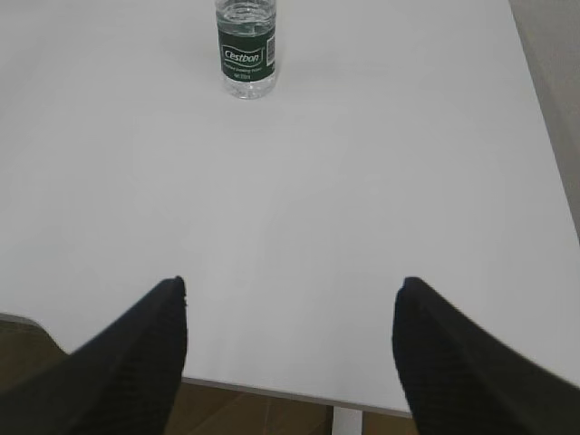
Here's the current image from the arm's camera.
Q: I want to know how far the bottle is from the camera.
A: about 17.5 inches
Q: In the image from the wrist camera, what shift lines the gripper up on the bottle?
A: left by 1.3 inches and up by 1.1 inches
